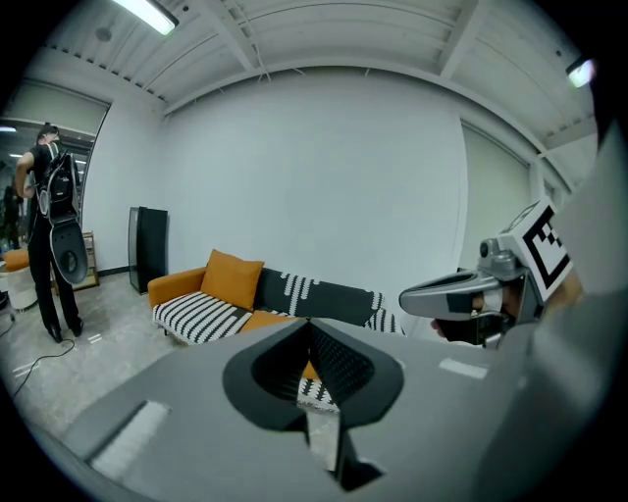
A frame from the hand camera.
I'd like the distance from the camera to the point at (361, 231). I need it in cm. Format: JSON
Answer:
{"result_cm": 107.7}
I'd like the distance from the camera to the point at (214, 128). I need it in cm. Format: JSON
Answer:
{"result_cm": 122.7}
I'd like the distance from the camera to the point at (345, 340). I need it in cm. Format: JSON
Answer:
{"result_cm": 7.2}
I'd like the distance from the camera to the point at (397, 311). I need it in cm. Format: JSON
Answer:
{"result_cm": 107.6}
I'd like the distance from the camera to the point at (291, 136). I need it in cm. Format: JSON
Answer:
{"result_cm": 109.9}
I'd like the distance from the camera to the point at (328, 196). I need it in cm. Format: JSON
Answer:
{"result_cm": 109.6}
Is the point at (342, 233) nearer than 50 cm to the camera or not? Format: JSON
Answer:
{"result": false}
